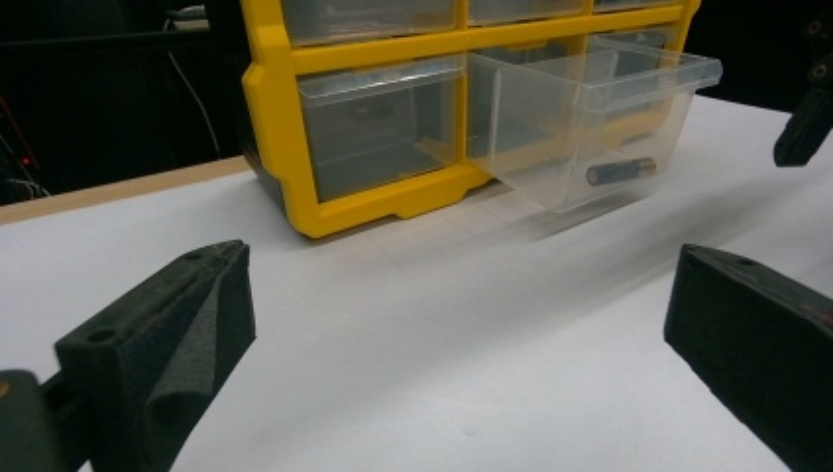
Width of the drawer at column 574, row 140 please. 5.6 in
